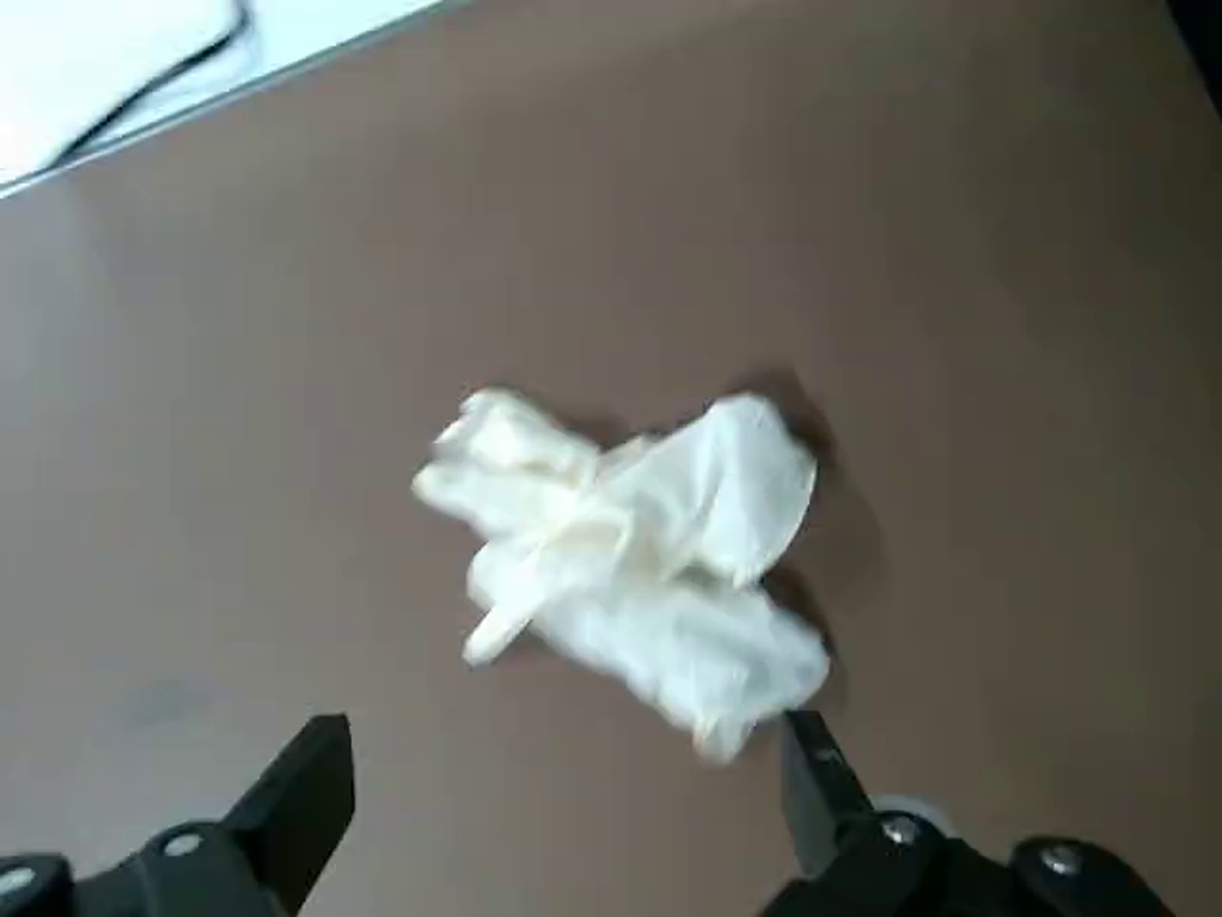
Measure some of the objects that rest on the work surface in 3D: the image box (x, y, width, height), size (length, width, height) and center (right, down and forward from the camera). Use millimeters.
- crumpled white cloth: [412, 390, 417, 370], [187, 165, 22], [5, 54, 344] mm

